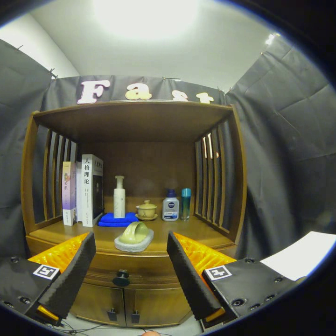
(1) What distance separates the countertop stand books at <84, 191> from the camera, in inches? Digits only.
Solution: 16.8
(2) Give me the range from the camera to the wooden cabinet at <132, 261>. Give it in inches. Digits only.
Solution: 10.3
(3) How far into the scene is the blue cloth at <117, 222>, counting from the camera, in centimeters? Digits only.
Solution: 45.7
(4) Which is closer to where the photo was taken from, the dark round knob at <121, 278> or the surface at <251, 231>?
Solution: dark round knob at <121, 278>
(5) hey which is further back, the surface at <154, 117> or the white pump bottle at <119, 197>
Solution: white pump bottle at <119, 197>
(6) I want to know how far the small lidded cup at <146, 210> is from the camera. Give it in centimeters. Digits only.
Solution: 54.6
